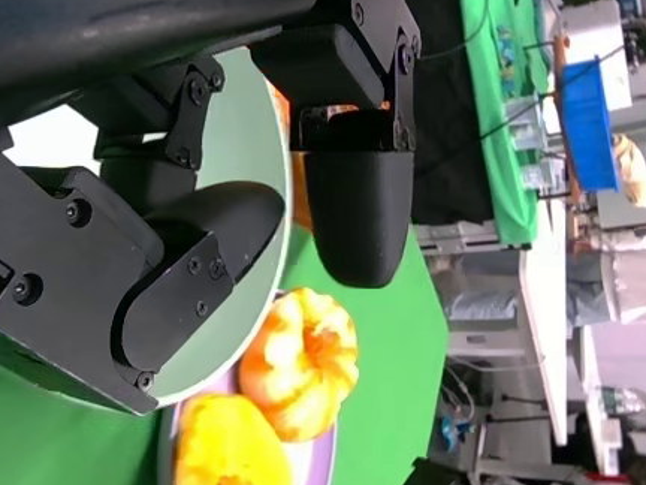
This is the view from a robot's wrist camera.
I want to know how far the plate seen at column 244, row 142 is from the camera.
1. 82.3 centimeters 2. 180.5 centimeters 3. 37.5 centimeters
3
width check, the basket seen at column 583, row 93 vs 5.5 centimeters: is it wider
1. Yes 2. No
1
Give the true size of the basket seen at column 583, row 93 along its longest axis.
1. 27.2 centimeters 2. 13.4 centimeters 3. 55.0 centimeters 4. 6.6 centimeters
1
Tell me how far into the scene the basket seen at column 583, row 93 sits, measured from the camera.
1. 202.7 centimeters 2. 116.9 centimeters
2
